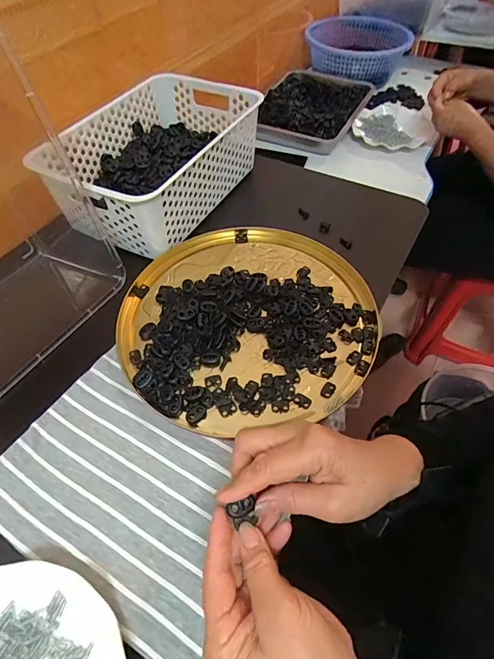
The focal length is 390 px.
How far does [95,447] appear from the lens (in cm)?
38.1

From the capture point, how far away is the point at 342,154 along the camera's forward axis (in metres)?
0.872

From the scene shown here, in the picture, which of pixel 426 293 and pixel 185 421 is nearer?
pixel 185 421

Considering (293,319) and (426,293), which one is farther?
(426,293)

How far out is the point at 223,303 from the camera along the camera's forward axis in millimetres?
466

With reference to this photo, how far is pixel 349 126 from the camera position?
0.912 m

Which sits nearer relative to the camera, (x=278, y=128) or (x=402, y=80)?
(x=278, y=128)

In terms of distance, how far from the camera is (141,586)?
1.008 ft

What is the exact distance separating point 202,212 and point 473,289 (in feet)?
2.677

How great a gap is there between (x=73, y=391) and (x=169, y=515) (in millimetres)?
168

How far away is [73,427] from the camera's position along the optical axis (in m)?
0.395

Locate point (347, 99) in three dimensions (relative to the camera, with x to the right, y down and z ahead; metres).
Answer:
(0.261, -0.597, 1.012)

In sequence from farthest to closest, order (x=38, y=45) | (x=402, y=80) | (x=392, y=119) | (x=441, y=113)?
(x=402, y=80) > (x=392, y=119) > (x=441, y=113) > (x=38, y=45)

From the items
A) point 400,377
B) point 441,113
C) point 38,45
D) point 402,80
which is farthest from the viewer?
point 400,377

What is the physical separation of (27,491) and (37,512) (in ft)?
0.077

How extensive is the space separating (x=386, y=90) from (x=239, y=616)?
1273 millimetres

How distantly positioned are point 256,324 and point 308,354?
7.1cm

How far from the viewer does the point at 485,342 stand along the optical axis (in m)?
1.385

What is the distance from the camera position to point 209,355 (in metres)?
0.430

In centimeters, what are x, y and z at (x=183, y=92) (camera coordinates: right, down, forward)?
(-10.7, -39.7, 65.3)

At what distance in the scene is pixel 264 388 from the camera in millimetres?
408

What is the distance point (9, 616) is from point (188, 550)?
139 millimetres

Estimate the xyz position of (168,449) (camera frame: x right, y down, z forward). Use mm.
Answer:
(-76, 116, 377)
